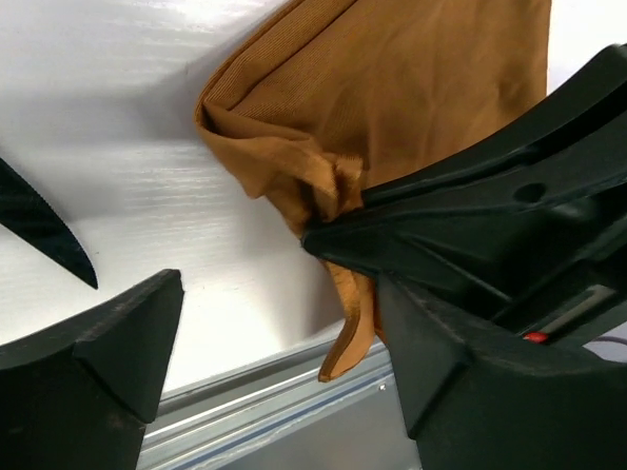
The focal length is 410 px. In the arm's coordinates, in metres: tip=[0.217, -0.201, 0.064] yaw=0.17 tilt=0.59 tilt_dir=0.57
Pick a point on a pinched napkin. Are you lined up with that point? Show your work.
Pinched napkin: pixel (430, 89)
Spot straight below the gripper: (216, 200)
Gap right in the image ~ 0.125 m
Gap up in the image ~ 0.028 m
Image right, in the arm's axes = (cos(yaw), sin(yaw)) = (cos(0.17), sin(0.17)) = (0.986, 0.169)
Image up, in the arm's axes = (-sin(yaw), cos(yaw)) = (-0.169, 0.986)
Move = gap right * image right + gap up * image up = 0.125 * (0.986, 0.169) + 0.028 * (-0.169, 0.986) = (0.119, 0.049) m
Goal = tip + move = (0.217, -0.201) + (0.119, 0.049) = (0.336, -0.152) m
Length of the move = sqrt(0.119**2 + 0.049**2) = 0.129 m
Lined up (within 0.02 m)? 0.129 >= 0.02, so no
